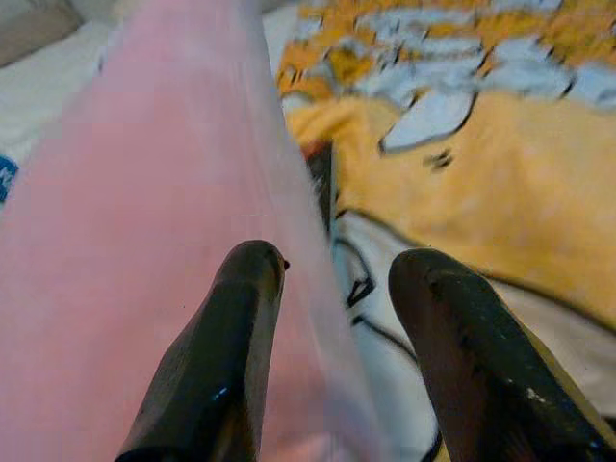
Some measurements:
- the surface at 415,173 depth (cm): 34.0
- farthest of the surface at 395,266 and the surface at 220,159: surface at 220,159
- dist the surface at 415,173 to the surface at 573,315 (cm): 16.5
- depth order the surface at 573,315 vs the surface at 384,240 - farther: surface at 384,240
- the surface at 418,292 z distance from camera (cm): 8.6
